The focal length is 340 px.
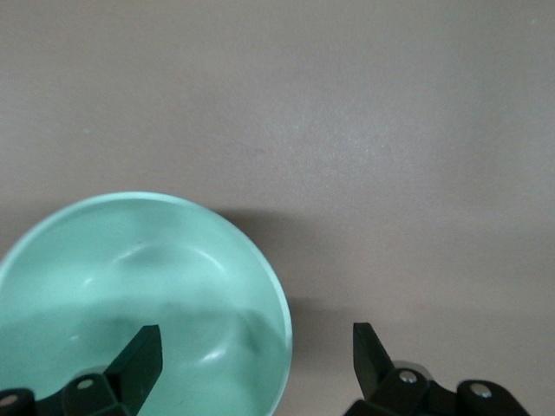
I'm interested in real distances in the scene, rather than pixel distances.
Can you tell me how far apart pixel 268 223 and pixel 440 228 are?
0.106 m

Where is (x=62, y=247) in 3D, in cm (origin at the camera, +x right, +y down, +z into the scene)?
(-10.6, 1.9, 16.3)

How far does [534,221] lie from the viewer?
0.681ft

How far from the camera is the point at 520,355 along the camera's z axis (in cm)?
21.2

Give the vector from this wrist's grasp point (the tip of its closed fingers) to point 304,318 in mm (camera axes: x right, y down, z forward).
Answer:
(26, 7, 40)

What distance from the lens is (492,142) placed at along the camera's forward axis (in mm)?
203

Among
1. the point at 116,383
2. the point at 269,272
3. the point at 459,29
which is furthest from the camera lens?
the point at 459,29

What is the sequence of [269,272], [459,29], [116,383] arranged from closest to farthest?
1. [116,383]
2. [269,272]
3. [459,29]

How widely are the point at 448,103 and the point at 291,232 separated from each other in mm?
122

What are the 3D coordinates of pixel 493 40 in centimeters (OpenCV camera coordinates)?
(12.8, -10.1, 19.9)

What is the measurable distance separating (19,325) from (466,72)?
27.3cm

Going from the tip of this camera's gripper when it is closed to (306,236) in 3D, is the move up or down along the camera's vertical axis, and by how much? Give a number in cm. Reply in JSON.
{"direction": "up", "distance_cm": 4.4}

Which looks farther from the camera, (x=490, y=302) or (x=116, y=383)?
(x=490, y=302)

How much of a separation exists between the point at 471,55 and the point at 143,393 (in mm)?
245

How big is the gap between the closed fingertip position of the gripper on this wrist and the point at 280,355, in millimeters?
23

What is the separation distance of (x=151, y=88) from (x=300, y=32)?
0.300 ft

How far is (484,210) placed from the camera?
20.5 cm

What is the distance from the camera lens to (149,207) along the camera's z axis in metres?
0.171

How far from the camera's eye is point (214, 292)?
0.190 m

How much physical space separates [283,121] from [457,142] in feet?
0.349

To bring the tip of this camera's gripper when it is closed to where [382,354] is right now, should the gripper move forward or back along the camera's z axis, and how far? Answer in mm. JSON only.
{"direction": "back", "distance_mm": 44}

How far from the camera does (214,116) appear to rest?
0.193 m

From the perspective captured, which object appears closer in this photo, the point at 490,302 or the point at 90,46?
the point at 90,46

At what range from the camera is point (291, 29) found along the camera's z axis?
0.192 meters

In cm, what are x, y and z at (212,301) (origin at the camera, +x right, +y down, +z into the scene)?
(-3.8, 5.2, 19.0)

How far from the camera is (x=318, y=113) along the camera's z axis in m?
0.196

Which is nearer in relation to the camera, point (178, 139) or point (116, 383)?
point (116, 383)
